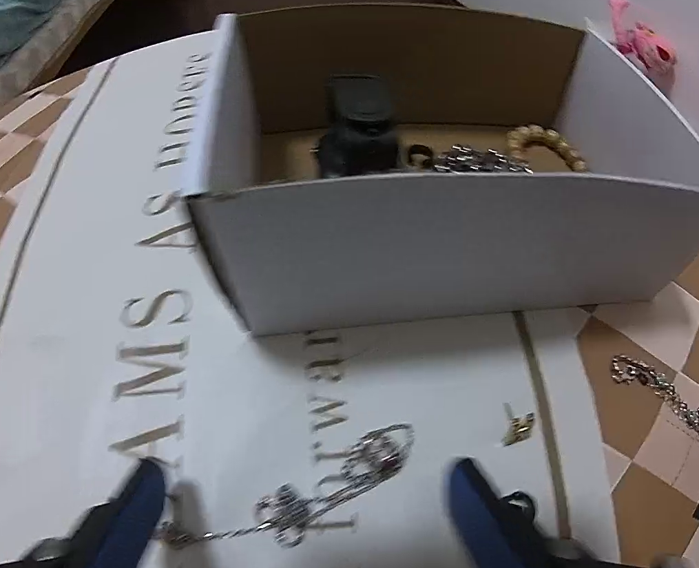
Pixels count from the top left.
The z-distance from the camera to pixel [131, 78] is 262 mm.
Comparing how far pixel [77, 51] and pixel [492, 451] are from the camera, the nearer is pixel [492, 451].
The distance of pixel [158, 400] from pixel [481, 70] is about 206 mm.
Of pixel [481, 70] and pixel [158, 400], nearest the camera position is pixel [158, 400].
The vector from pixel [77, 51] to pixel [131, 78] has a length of 1721 mm.
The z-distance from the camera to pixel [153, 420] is 127 mm.
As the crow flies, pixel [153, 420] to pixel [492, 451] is 114 mm.
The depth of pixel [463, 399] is 133 mm.
